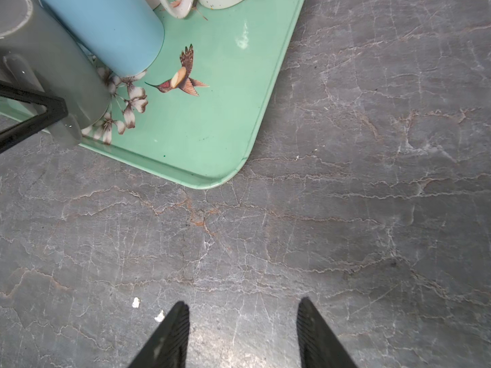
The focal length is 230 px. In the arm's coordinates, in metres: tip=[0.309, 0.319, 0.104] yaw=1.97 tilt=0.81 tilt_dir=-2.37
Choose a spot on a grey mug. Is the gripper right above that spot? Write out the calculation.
Grey mug: at (43, 62)
Where the gripper would land: (282, 285)
Gap right in the picture ≈ -0.184 m
Gap up in the picture ≈ 0.175 m
Picture right, in the arm's axes = (cos(yaw), sin(yaw)) = (cos(1.97), sin(1.97)) = (-0.389, 0.921)
Picture up, in the arm's axes = (-sin(yaw), cos(yaw)) = (-0.921, -0.389)
Move = gap right * picture right + gap up * picture up = -0.184 * (-0.389, 0.921) + 0.175 * (-0.921, -0.389) = (-0.090, -0.238) m
Goal = tip + move = (0.309, 0.319) + (-0.090, -0.238) = (0.219, 0.081) m
Distance to move = sqrt((-0.090)^2 + (-0.238)^2) = 0.254 m
Lined up (within 0.02 m)? 0.254 >= 0.02, so no
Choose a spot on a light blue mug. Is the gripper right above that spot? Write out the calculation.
Light blue mug: at (105, 26)
Where the gripper would land: (282, 285)
Gap right in the picture ≈ -0.147 m
Gap up in the picture ≈ 0.223 m
Picture right, in the arm's axes = (cos(yaw), sin(yaw)) = (cos(1.97), sin(1.97)) = (-0.389, 0.921)
Picture up, in the arm's axes = (-sin(yaw), cos(yaw)) = (-0.921, -0.389)
Move = gap right * picture right + gap up * picture up = -0.147 * (-0.389, 0.921) + 0.223 * (-0.921, -0.389) = (-0.148, -0.222) m
Goal = tip + move = (0.309, 0.319) + (-0.148, -0.222) = (0.161, 0.097) m
Distance to move = sqrt((-0.148)^2 + (-0.222)^2) = 0.267 m
Lined up (within 0.02 m)? 0.267 >= 0.02, so no
